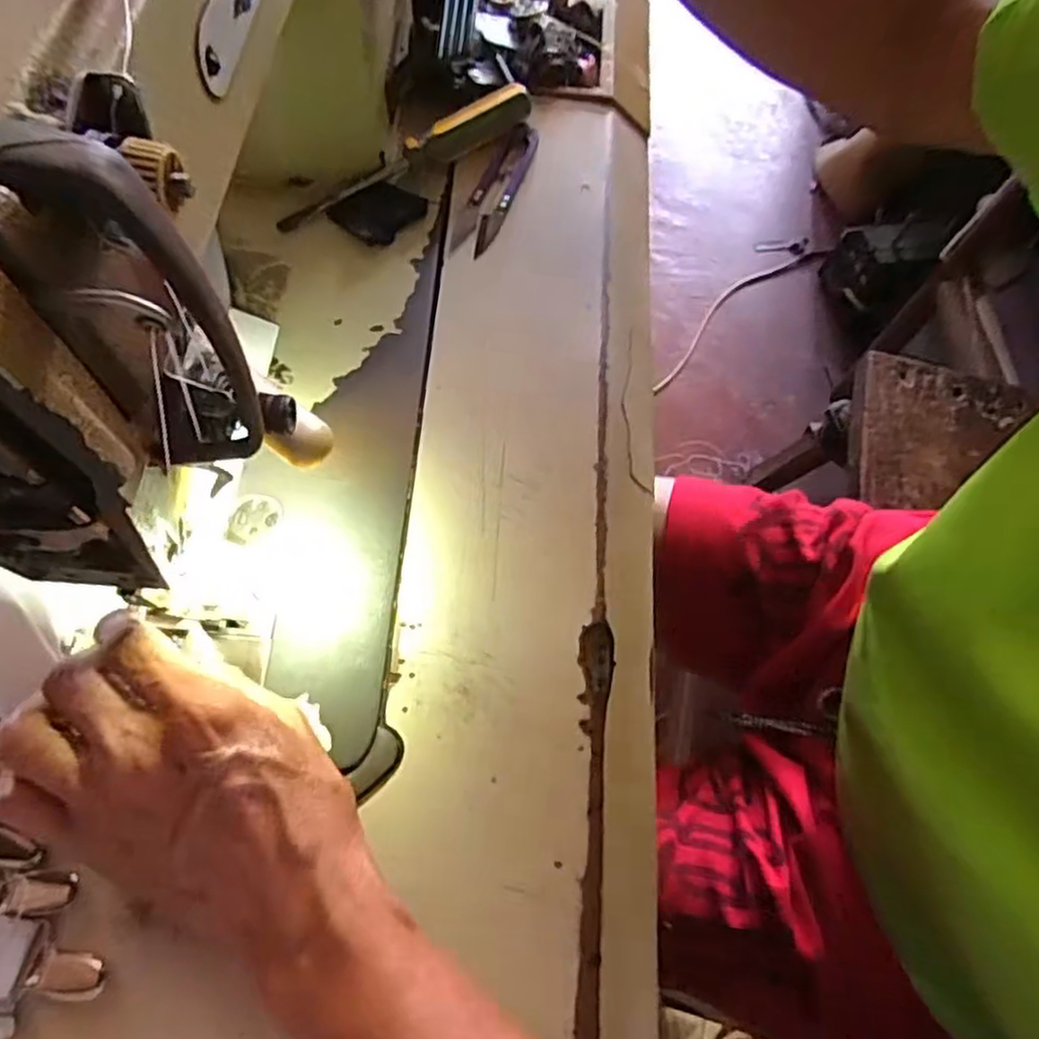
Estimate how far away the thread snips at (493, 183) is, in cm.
42.3
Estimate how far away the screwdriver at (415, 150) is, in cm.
41.4
